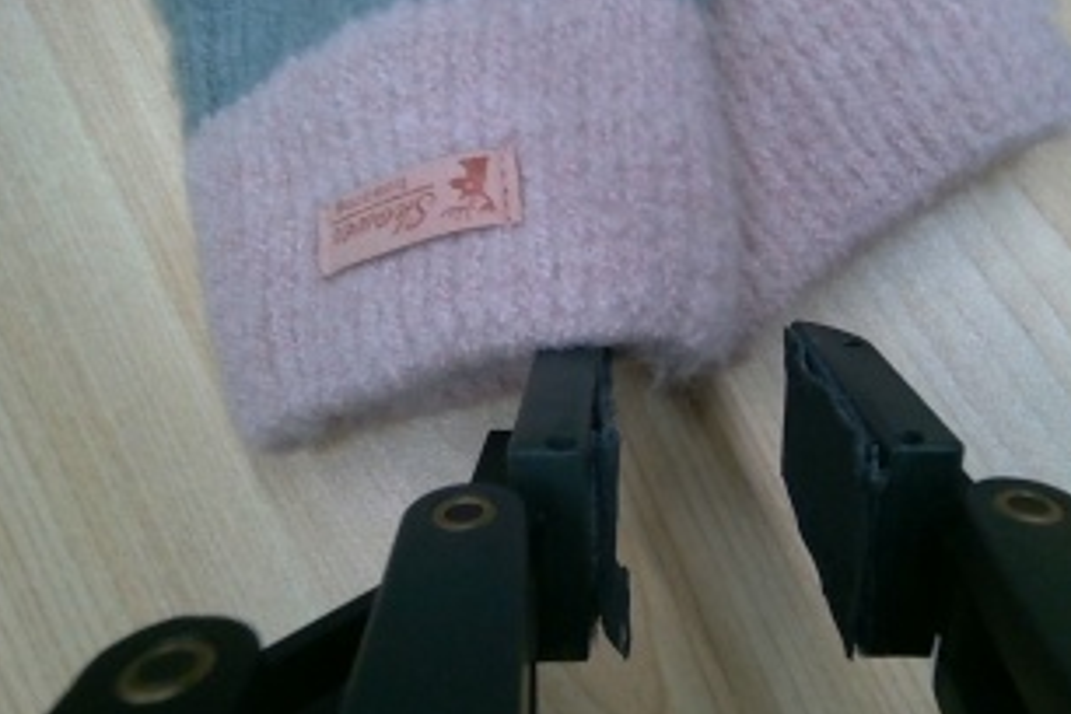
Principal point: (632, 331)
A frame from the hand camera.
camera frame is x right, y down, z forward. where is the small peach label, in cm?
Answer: (-3.1, -1.7, 11.2)
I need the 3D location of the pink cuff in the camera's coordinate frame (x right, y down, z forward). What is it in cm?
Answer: (-2.3, -1.5, 11.0)
